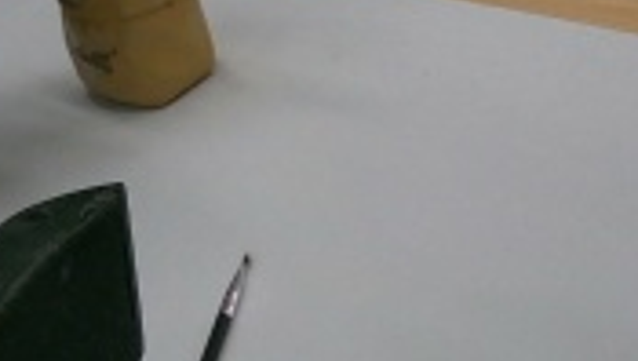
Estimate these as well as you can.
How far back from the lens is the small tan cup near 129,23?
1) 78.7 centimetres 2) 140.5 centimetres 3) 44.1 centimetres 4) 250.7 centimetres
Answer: 3
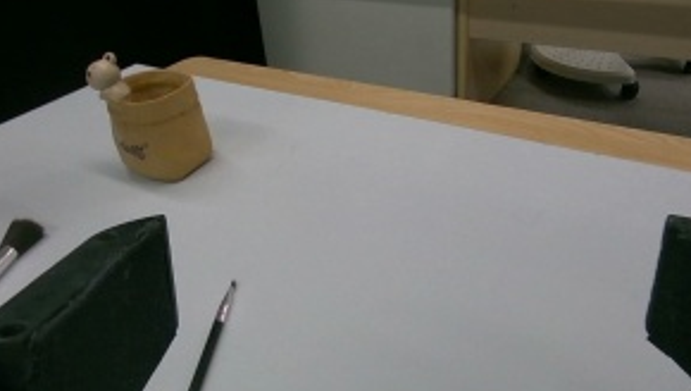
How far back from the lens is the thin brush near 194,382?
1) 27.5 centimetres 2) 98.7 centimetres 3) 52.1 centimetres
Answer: 1
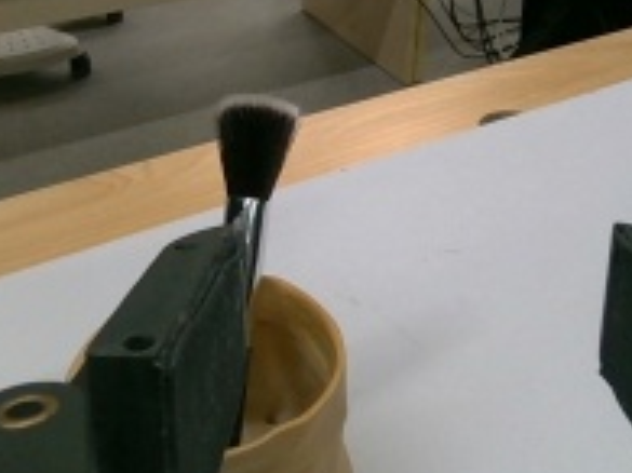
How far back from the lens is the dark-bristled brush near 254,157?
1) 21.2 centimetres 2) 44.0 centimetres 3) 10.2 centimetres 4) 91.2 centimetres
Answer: 1
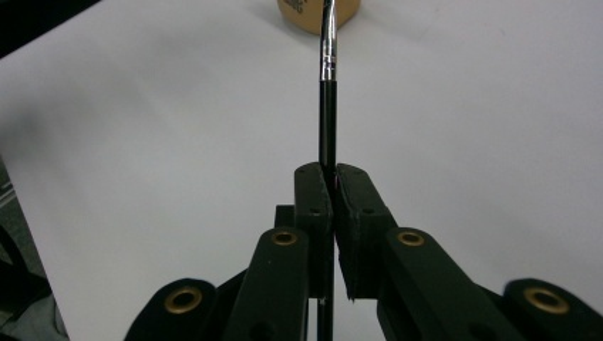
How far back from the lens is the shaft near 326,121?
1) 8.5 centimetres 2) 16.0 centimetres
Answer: 1
